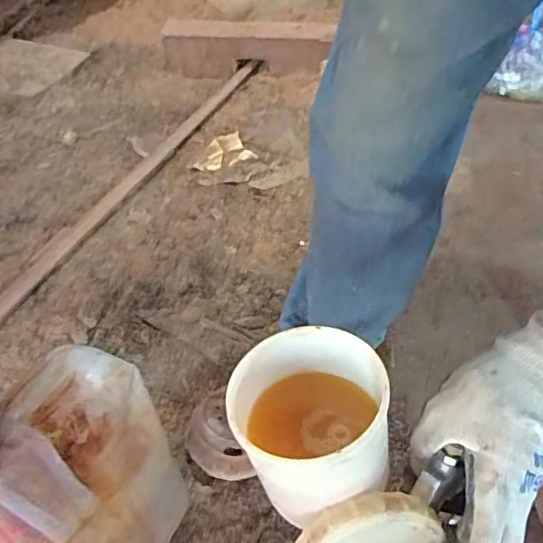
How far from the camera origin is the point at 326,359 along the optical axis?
0.325 meters

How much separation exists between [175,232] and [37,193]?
33.8 cm

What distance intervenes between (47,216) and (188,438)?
0.630 m

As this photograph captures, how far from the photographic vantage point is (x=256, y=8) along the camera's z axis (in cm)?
171.7

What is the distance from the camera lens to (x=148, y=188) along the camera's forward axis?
3.952ft

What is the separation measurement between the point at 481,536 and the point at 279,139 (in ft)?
3.722

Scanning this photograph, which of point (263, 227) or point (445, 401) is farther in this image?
point (263, 227)

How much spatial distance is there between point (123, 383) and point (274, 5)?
5.060 feet

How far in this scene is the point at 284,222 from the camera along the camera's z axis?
1.090 m

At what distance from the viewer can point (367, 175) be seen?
1.691 feet

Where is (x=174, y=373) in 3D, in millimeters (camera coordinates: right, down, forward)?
(-142, 155, 846)

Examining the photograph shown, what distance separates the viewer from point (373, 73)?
0.461 m

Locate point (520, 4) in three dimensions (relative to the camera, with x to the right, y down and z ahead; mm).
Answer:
(202, -214, 434)

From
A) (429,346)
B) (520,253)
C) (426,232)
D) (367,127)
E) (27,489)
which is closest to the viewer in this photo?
(27,489)

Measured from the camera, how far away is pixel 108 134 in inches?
53.96

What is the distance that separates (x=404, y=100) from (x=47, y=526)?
448 mm

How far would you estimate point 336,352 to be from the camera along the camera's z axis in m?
0.317

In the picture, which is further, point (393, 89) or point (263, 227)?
point (263, 227)

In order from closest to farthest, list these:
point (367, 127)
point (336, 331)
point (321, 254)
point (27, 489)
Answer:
1. point (336, 331)
2. point (27, 489)
3. point (367, 127)
4. point (321, 254)

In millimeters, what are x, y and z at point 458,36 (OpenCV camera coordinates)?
(153, -190, 441)

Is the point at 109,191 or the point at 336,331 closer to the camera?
the point at 336,331

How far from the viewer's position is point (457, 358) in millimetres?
877

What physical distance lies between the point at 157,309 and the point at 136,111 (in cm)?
72.2
